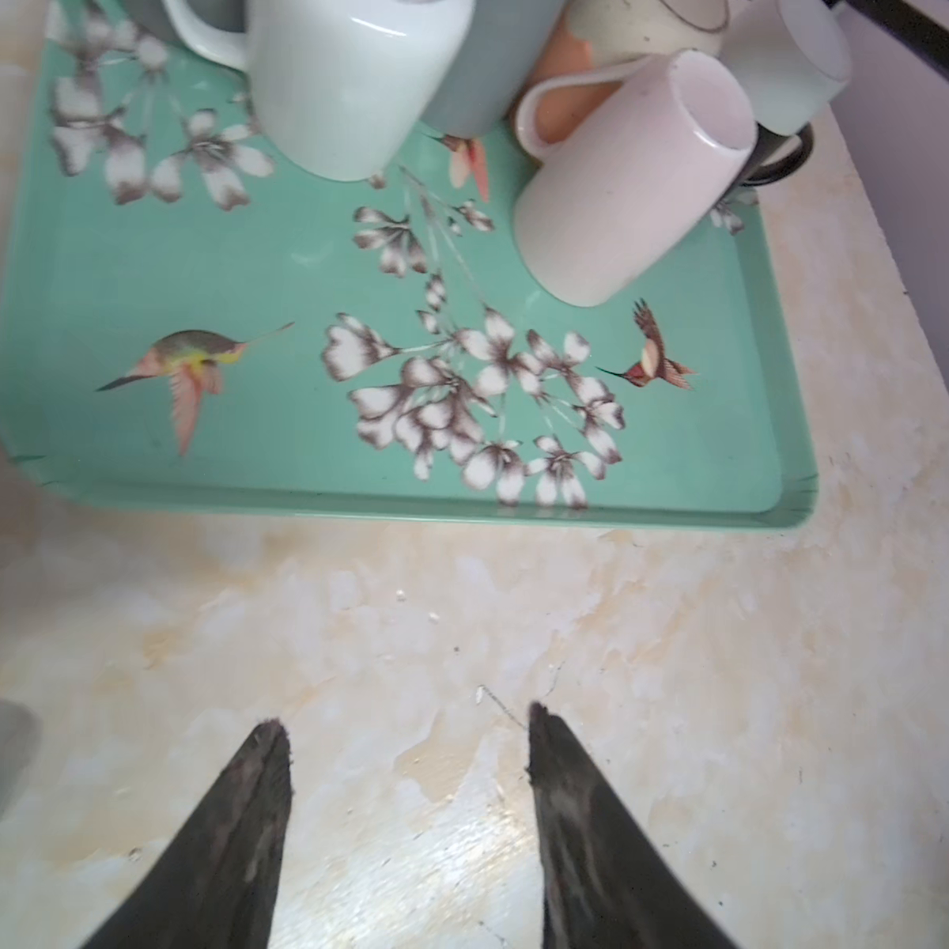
In which lateral direction, left or right, does the green tray seen at (213, 271) sit relative to the gripper? Answer in JSON.
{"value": "left"}
Give me the depth of the green tray seen at (213, 271). Give it in millimeters. Answer in JSON.
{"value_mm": 239}
